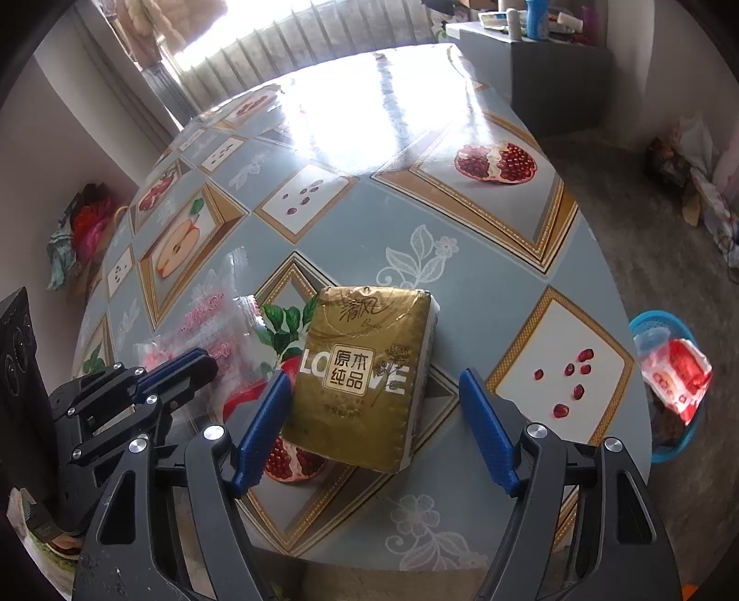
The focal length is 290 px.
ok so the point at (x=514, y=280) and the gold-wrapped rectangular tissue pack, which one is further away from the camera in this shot The point at (x=514, y=280)
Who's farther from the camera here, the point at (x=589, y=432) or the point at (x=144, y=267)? The point at (x=144, y=267)
